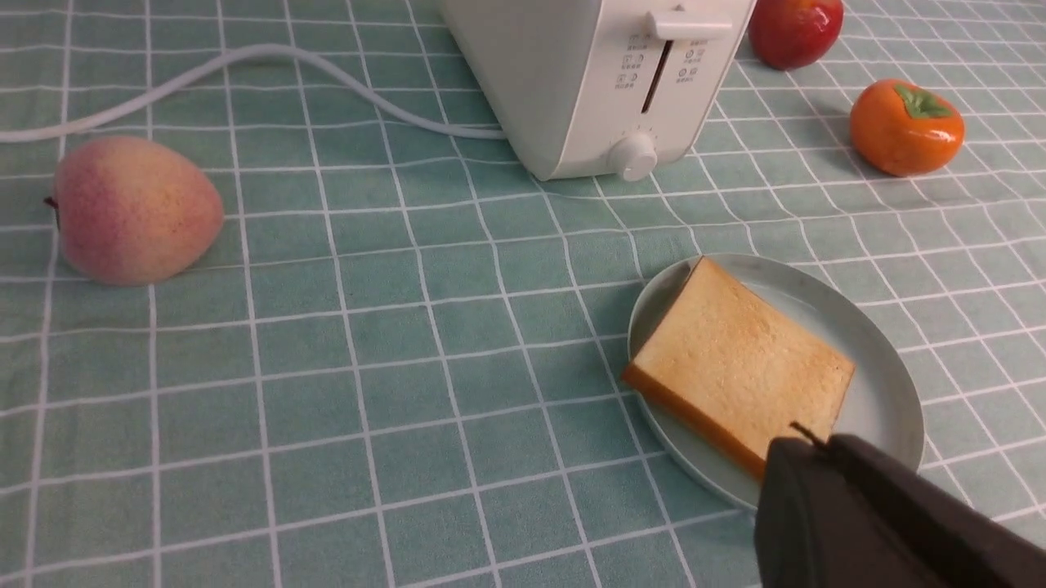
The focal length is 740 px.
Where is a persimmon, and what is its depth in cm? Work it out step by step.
Position in the image: (905, 123)
Endpoints: (884, 171), (925, 89)
Apparent size = sqrt((925 - 884)**2 + (171 - 89)**2) = 92 px
Actual size ~ 6.9 cm
Depth = focal length * actual size / apparent size = 740 * 6.9 / 92 = 55.5 cm
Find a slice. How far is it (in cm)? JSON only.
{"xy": [731, 366], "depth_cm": 38.9}
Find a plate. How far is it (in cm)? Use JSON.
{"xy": [880, 413], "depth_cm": 42.1}
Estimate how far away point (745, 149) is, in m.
0.587
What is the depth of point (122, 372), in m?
0.354
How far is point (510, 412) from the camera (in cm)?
40.4
